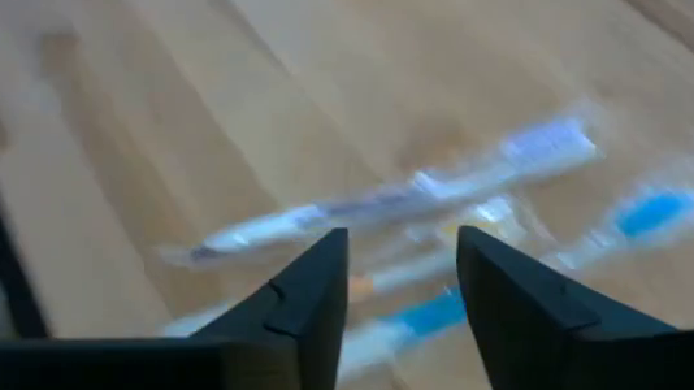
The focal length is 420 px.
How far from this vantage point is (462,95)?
0.193m

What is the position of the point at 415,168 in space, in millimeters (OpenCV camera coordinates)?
(32, -12, 192)

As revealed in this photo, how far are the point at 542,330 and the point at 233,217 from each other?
7.02 inches

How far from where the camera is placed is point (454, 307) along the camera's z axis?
174 mm

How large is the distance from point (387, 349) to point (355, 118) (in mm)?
107

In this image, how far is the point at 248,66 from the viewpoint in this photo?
237mm

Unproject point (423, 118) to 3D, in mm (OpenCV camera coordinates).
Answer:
(36, -36, 197)

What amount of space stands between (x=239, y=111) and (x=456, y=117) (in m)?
0.117

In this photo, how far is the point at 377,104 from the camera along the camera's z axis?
0.206m

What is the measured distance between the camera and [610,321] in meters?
0.060

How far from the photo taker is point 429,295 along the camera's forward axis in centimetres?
17.8

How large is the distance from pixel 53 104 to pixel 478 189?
0.906 feet

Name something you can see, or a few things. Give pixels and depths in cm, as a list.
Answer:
- wrappers [426, 194]: 18.7 cm

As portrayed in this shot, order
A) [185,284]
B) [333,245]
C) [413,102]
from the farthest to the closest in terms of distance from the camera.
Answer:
[185,284] → [413,102] → [333,245]

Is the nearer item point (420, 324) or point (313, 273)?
point (313, 273)

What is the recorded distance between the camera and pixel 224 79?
24.0cm

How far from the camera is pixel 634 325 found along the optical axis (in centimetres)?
5.9

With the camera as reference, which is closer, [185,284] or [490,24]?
[490,24]
